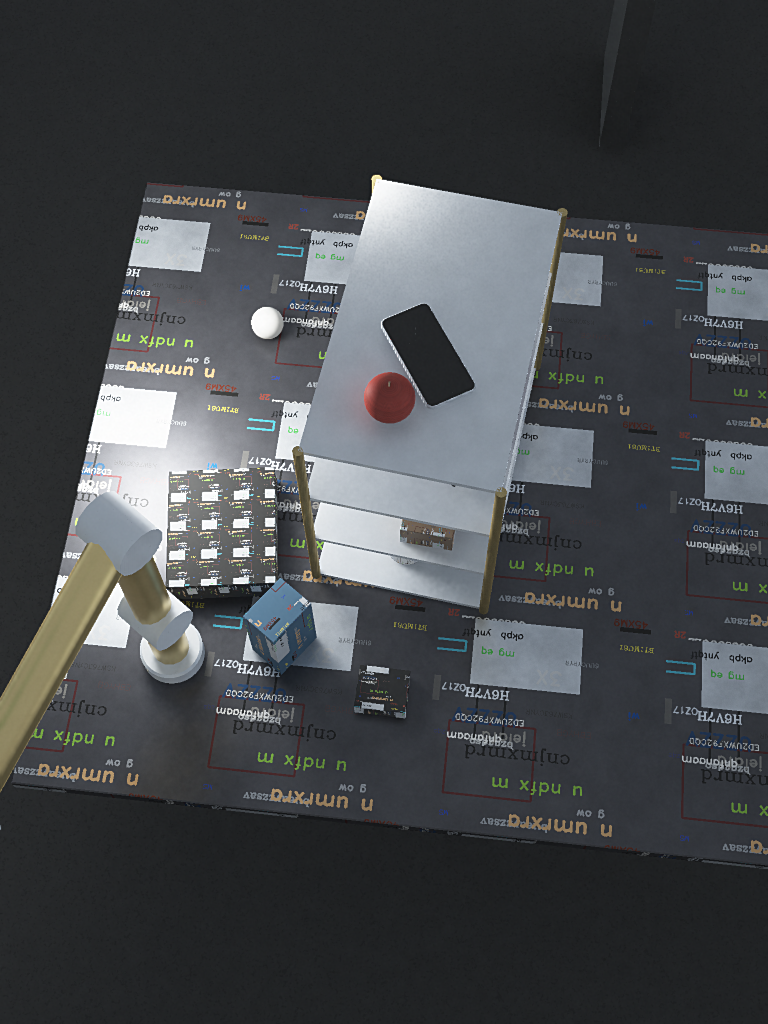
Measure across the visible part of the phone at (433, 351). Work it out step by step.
Physical span ≈ 7.6 cm
Edge pixels: (405, 368), (451, 342)
Span in pixels = √((451 − 405)² + (368 − 342)²) = 53 px
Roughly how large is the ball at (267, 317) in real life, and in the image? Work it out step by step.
Physical span ≈ 5.4 cm
Edge pixels: (267, 307), (267, 338)
Span in pixels = 338 − 307 = 31 px
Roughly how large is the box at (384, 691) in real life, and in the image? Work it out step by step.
Physical span ≈ 8.0 cm
Edge pixels: (357, 688), (407, 694)
Span in pixels = √((407 − 357)² + (694 − 688)²) = 50 px
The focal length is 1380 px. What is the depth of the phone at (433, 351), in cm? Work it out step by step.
Depth = focal length × physical span ÷ span in pixels = 1380 × 7.6 ÷ 53 = 197.9 cm
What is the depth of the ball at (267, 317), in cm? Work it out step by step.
Depth = focal length × physical span ÷ span in pixels = 1380 × 5.4 ÷ 31 = 240.4 cm
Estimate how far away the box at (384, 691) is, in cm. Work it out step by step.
Depth = focal length × physical span ÷ span in pixels = 1380 × 8.0 ÷ 50 = 220.8 cm
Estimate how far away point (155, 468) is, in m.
2.36
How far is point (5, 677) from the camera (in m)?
3.01
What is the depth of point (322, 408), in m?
1.90
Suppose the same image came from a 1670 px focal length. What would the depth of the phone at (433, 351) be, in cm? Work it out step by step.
Depth = focal length × physical span ÷ span in pixels = 1670 × 7.6 ÷ 53 = 239.5 cm
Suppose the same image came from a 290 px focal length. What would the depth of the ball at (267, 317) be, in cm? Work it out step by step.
Depth = focal length × physical span ÷ span in pixels = 290 × 5.4 ÷ 31 = 50.5 cm
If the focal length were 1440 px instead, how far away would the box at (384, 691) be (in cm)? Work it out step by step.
Depth = focal length × physical span ÷ span in pixels = 1440 × 8.0 ÷ 50 = 230.4 cm
